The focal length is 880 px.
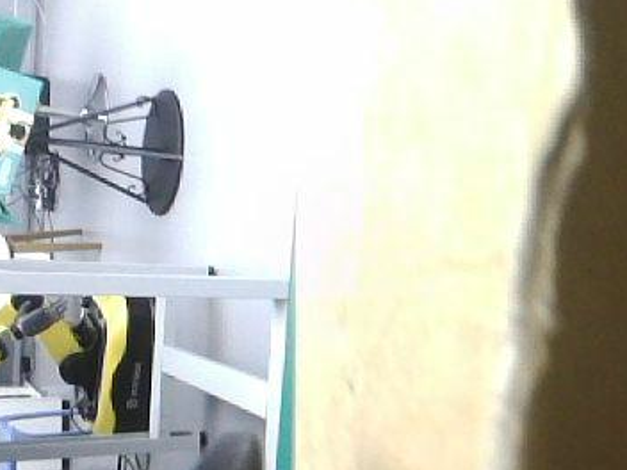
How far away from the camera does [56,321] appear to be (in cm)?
486.2

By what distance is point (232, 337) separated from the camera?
3418 millimetres

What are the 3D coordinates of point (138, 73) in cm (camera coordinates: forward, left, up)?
(468.6, 91.6, 84.4)

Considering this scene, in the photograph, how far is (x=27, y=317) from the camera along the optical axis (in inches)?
187.33

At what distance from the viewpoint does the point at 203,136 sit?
380.0cm

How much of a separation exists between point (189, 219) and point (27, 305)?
1427 millimetres

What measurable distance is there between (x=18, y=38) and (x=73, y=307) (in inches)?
62.63

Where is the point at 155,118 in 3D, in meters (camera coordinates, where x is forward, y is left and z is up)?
(4.419, 0.779, 0.578)

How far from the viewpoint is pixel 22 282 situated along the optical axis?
7.314ft

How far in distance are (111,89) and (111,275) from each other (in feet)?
9.915

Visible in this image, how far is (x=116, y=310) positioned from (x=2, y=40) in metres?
1.453

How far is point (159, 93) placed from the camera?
4.340 meters

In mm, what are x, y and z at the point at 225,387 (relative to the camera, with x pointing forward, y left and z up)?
(3212, 321, -558)

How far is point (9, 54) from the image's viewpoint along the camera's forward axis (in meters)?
3.958

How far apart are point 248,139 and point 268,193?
0.978ft

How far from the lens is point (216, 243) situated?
3613mm

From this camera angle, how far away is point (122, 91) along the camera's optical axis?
4.934 meters

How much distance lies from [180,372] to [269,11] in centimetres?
155.1
